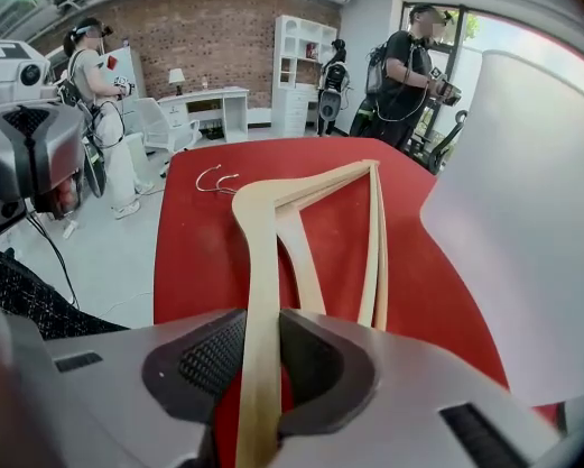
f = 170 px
Can you see the white desk? (Y/N)
Answer: Y
From where the camera stands, is point (345, 254) or point (290, 177) closer? Use a full sentence.
Answer: From the camera's viewpoint, the closer of point (345, 254) and point (290, 177) is point (345, 254).
Which has more distance from the camera: point (230, 90) or point (309, 89)? Use a full sentence.
Answer: Between point (309, 89) and point (230, 90), the object deeper in the scene is point (309, 89).
